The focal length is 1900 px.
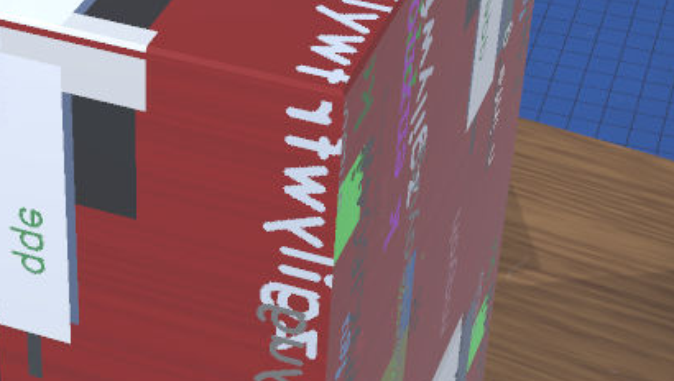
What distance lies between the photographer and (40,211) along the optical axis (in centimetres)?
32.6

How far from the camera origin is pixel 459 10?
363 millimetres

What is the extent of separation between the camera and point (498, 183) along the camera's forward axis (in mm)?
463

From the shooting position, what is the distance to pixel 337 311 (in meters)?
0.32

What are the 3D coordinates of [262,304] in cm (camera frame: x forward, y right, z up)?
(32.1, -1.3, -1.9)

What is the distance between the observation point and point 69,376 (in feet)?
1.14

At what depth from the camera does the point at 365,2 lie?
313 millimetres

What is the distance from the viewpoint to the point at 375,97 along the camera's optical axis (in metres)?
0.31

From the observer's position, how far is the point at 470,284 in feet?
1.50

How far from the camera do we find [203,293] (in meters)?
0.32
